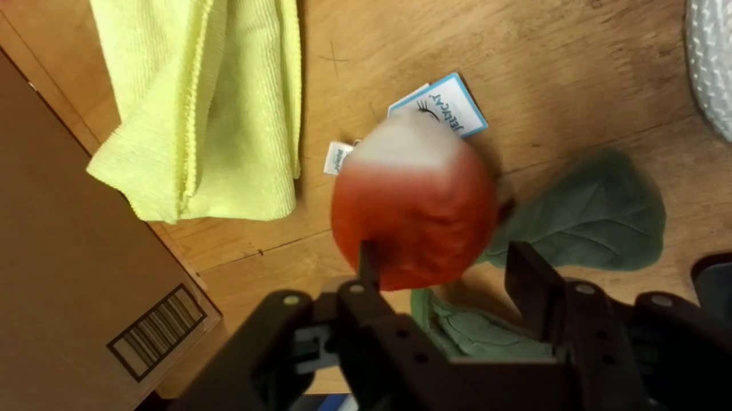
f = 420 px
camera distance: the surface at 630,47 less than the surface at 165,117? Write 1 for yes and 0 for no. 1
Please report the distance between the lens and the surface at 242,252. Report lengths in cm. I'd say 33.5 centimeters.
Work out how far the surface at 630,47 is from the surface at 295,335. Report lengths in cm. Approximately 17.1 centimeters.
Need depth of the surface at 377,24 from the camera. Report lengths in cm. 20.7 centimeters, roughly.
